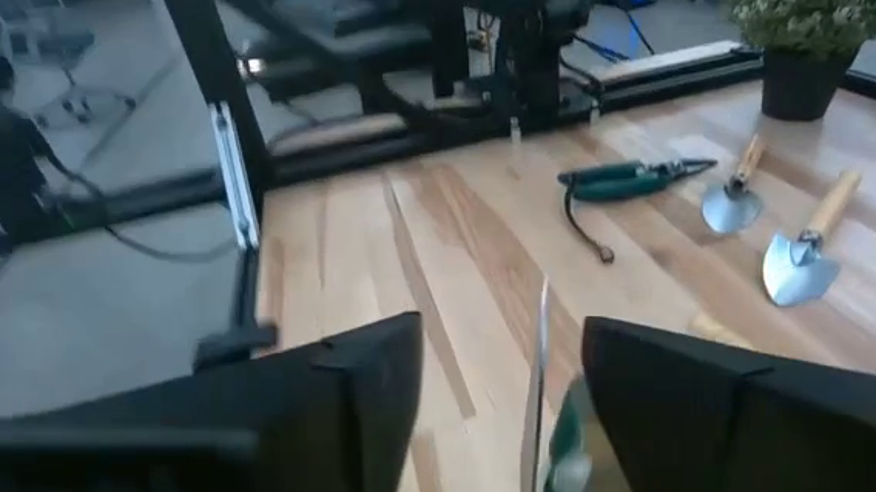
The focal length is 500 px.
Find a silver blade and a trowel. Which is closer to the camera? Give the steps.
Silver blade: at (526, 434), depth ≈ 28.4 cm
Trowel: at (728, 204), depth ≈ 44.9 cm
Comparison: 28.4 < 44.9
Answer: silver blade
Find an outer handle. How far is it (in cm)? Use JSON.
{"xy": [828, 215], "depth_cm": 39.8}
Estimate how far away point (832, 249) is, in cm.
38.7
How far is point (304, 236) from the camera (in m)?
0.49
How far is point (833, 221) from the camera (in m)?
0.40
